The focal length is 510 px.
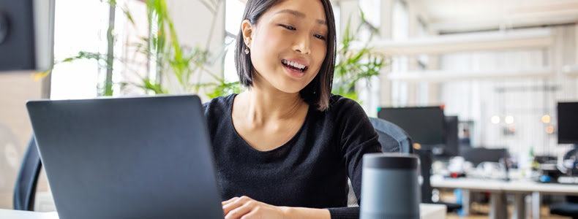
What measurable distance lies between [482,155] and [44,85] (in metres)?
5.58

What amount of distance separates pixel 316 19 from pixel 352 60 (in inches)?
71.4

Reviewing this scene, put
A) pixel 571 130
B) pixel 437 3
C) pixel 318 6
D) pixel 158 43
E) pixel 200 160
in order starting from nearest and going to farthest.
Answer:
pixel 200 160 → pixel 318 6 → pixel 158 43 → pixel 571 130 → pixel 437 3

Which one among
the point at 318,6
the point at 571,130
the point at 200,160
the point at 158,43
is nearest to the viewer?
the point at 200,160

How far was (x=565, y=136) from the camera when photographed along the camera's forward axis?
13.4 feet

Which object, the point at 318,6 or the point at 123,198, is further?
the point at 318,6

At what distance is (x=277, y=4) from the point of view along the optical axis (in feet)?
3.69

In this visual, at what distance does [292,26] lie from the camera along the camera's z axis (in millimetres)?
1103

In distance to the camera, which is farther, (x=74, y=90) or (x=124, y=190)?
(x=74, y=90)

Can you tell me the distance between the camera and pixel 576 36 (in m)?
11.3

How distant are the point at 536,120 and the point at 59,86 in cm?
1078

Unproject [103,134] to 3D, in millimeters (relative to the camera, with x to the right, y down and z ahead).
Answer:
(-245, 33, 675)

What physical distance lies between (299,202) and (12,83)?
291cm

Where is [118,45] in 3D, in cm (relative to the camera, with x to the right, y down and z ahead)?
(-132, -49, 394)

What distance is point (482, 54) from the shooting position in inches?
479

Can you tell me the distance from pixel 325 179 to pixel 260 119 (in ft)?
0.70

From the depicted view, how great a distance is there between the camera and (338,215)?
0.98 metres

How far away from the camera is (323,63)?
120cm

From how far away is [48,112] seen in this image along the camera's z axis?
73 cm

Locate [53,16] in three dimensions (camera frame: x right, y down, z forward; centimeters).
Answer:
(-30, -12, 65)

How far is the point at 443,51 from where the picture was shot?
4824 mm

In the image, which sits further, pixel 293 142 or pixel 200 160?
pixel 293 142

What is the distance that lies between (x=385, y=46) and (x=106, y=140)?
428 centimetres
